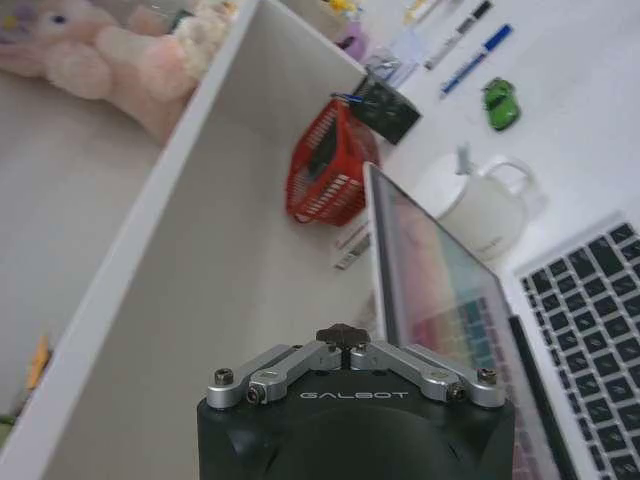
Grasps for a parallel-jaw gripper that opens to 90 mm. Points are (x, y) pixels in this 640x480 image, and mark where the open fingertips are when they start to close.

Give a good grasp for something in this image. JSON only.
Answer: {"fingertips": [[482, 121], [525, 90]]}

